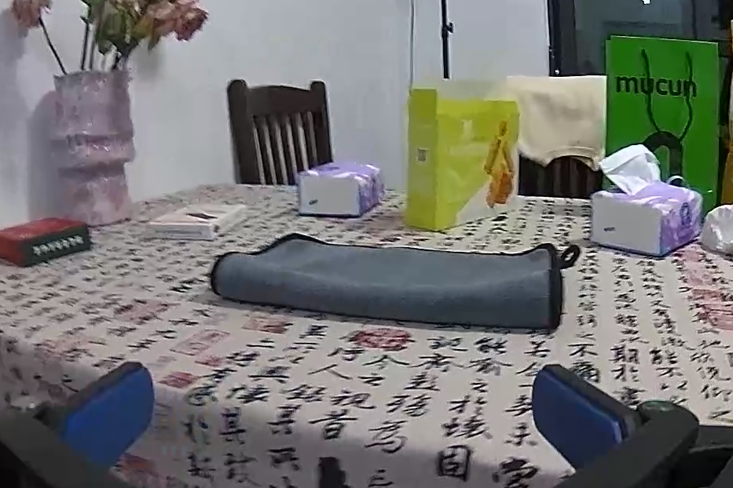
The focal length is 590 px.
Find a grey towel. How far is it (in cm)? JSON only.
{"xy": [380, 282], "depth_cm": 46.3}
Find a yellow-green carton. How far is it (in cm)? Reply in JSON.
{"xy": [463, 127], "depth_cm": 75.0}
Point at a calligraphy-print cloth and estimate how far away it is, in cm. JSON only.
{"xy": [288, 417], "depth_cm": 31.1}
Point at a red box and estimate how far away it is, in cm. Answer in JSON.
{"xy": [39, 240], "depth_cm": 63.6}
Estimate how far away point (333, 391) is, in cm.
34.1
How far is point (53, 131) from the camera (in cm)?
81.5
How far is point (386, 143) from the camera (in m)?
2.13
